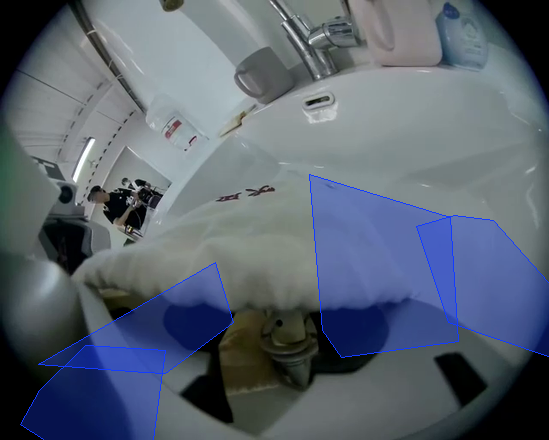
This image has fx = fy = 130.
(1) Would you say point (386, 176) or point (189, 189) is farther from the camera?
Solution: point (189, 189)
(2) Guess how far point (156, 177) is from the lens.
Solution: ~114.3 cm
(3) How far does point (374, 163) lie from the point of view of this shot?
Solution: ~15.3 cm
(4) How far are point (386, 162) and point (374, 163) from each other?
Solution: ~1.9 cm
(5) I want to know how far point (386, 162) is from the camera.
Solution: ~13.7 cm
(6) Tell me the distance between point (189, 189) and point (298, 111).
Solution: ~33.5 cm
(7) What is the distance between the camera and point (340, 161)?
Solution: ~19.6 cm
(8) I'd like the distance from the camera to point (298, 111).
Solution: ~18.1 cm
